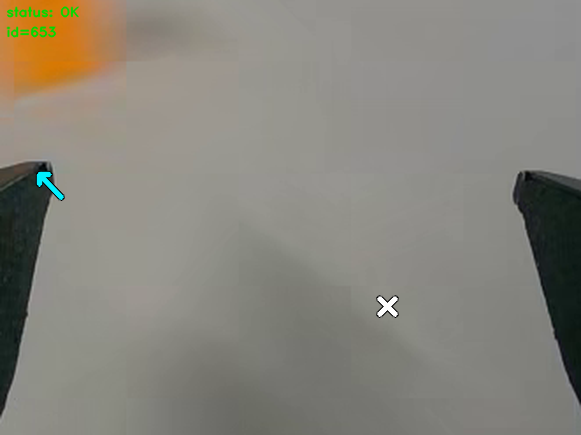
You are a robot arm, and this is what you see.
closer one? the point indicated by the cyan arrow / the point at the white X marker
the point indicated by the cyan arrow
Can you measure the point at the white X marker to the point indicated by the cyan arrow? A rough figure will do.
85 millimetres
